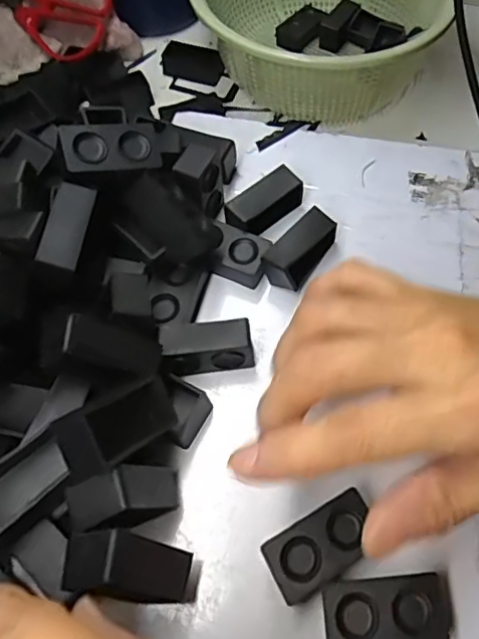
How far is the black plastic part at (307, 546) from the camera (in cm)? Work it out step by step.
Edges: (270, 572), (368, 510)
True span ≈ 4.5 cm
Apparent span = √((368 - 270)² + (572 - 510)²) = 116 px
Focal length ≈ 570 px
Depth = focal length × true span / apparent span = 570 × 4.5 / 116 = 22.1 cm
